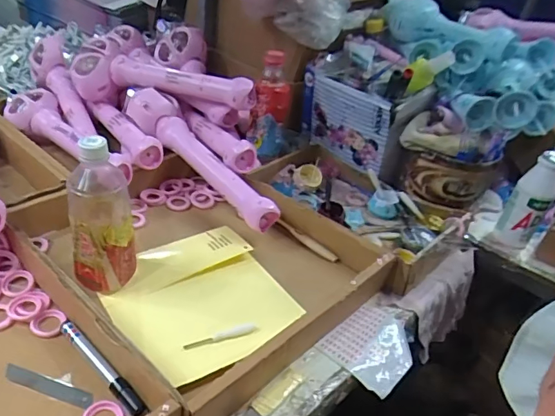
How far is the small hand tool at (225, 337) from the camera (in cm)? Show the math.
Opposite edges: (183, 346), (257, 327)
Real size across the view ≈ 8.4 cm
Apparent size = √((257 - 183)² + (346 - 327)²) = 76 px
Focal length ≈ 470 px
Depth = focal length × real size / apparent size = 470 × 8.4 / 76 = 51.9 cm
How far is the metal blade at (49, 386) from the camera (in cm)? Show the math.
Opposite edges: (5, 371), (92, 402)
Real size across the view ≈ 9.1 cm
Apparent size = √((92 - 5)² + (402 - 371)²) = 92 px
Depth = focal length × real size / apparent size = 470 × 9.1 / 92 = 46.5 cm
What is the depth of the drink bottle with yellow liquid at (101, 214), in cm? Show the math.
Opposite edges: (92, 135), (108, 294)
Real size across the view ≈ 17.9 cm
Apparent size = √((108 - 92)² + (294 - 135)²) = 160 px
Depth = focal length × real size / apparent size = 470 × 17.9 / 160 = 52.6 cm
